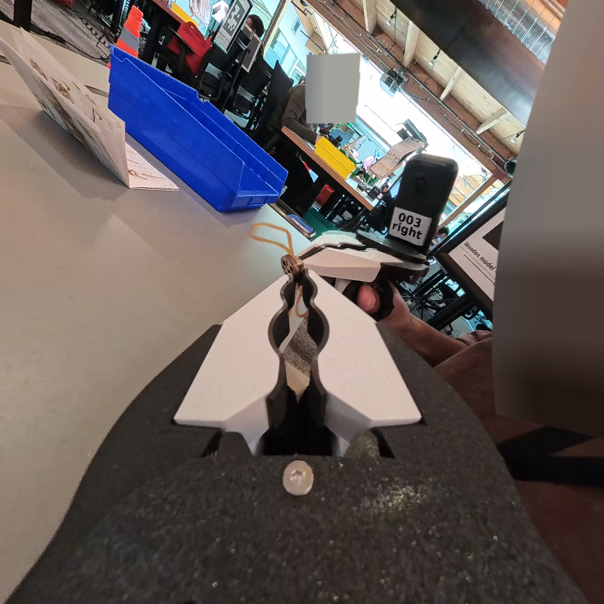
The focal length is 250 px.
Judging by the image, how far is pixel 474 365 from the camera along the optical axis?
0.260 metres

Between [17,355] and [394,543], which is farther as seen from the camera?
[17,355]

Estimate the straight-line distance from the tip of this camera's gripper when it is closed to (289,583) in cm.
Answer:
12.8

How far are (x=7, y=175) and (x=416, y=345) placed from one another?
1.509ft

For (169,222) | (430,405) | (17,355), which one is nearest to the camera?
(430,405)

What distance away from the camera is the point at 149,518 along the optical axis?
0.044 metres

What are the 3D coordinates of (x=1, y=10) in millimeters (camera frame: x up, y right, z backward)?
(2267, -2338, -1971)

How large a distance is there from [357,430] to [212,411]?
0.038 m

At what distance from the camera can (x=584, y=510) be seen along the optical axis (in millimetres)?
155

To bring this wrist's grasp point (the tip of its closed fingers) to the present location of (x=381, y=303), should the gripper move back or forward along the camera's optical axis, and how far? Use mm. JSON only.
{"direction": "forward", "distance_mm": 67}

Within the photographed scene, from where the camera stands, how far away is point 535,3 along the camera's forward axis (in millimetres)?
2357

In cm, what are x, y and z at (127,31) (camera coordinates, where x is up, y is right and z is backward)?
(143.9, -93.1, -135.1)

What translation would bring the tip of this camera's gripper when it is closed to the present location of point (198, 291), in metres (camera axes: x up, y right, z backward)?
(-0.002, -0.122, -0.144)

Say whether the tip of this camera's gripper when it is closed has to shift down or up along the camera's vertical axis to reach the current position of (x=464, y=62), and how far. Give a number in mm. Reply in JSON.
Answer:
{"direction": "up", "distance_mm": 2922}

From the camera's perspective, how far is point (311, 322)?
0.104 meters

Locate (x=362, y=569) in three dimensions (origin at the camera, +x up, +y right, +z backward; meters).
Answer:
(-0.041, 0.009, -0.039)

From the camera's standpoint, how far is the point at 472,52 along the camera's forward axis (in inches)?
118.87

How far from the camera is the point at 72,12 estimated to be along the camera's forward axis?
312.7cm

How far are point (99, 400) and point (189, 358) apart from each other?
0.141 meters

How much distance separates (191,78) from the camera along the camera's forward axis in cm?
233.2

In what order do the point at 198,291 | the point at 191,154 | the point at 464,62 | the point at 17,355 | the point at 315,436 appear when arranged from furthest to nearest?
the point at 464,62 → the point at 191,154 → the point at 198,291 → the point at 315,436 → the point at 17,355

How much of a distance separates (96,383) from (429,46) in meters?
7.262

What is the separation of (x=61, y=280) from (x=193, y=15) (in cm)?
446.3

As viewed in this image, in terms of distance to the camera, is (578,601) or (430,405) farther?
(430,405)

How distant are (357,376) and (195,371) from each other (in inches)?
1.92

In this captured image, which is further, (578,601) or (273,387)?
(273,387)

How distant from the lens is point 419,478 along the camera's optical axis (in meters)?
0.050
